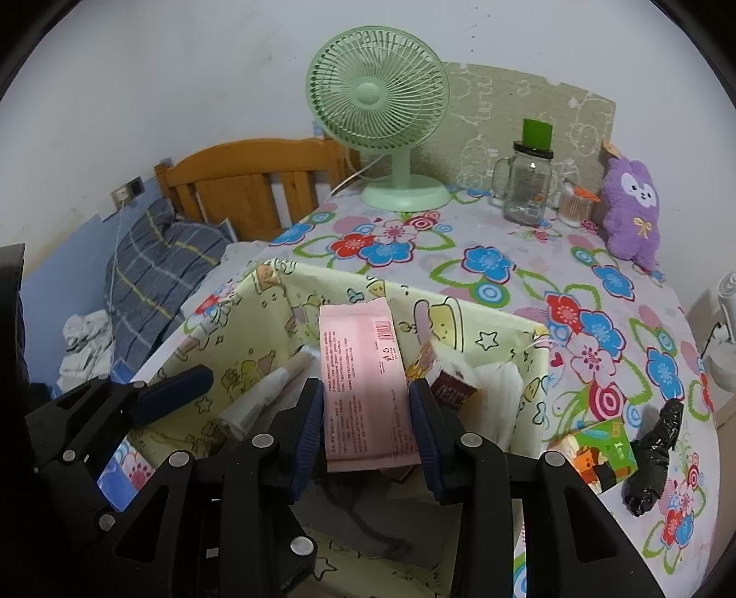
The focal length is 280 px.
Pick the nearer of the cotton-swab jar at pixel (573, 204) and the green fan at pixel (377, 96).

green fan

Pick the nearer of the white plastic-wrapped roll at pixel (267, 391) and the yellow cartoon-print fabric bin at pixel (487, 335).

yellow cartoon-print fabric bin

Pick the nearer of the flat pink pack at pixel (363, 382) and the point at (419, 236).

flat pink pack at pixel (363, 382)

